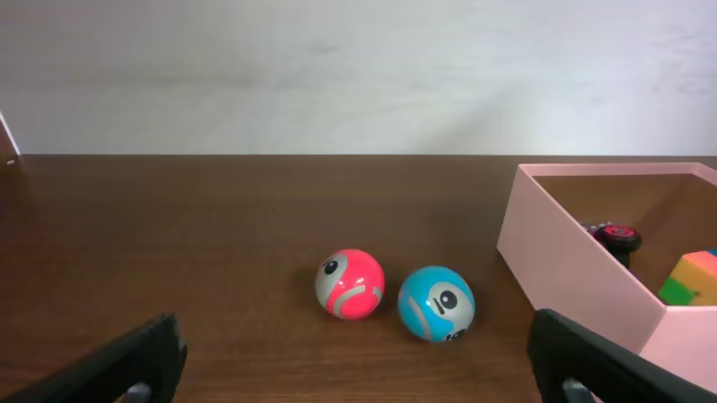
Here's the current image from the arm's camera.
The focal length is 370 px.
For alignment with the gripper, which side of the frame should the coloured cube at x=688, y=289 be shifted toward?
left
Which way must the blue ball move to reach the coloured cube at x=688, y=289, left or right?
right
